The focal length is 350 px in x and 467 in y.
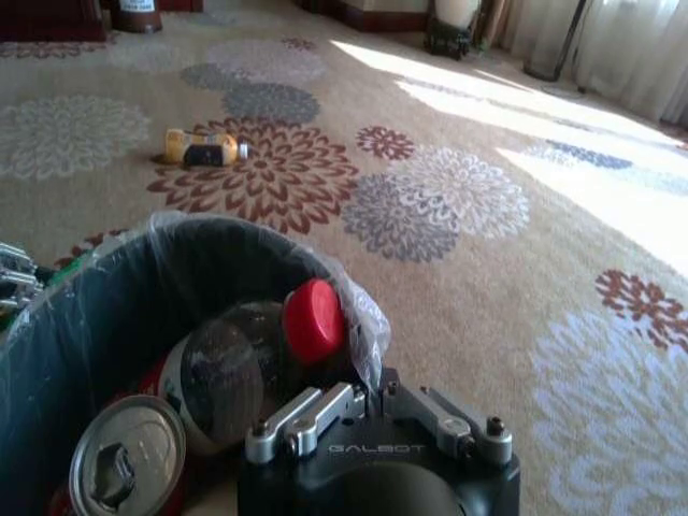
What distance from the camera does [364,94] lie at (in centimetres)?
151.4

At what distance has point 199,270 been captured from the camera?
0.225 m

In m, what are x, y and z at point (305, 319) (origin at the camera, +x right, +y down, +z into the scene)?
(-0.020, 0.019, 0.162)

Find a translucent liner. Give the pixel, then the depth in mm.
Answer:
(161,231), 217 mm

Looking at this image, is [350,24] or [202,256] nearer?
[202,256]

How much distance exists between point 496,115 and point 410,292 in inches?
43.44

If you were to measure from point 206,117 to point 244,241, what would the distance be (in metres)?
1.095

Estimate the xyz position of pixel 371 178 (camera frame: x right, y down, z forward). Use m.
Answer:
(0.064, -0.190, 1.031)

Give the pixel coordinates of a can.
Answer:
(122, 462)

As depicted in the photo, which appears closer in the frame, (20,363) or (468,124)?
(20,363)

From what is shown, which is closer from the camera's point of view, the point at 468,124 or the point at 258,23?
the point at 468,124

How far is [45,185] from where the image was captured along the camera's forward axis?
82.0 cm

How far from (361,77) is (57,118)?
1159 mm

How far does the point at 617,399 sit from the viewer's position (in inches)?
24.80

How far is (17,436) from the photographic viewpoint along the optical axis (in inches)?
7.06

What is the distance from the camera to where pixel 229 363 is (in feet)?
0.604

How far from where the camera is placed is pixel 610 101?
1.946 meters

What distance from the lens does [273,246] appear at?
8.41 inches

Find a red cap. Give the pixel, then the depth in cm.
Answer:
[314, 319], 16.2 cm

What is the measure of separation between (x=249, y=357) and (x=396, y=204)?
0.812m
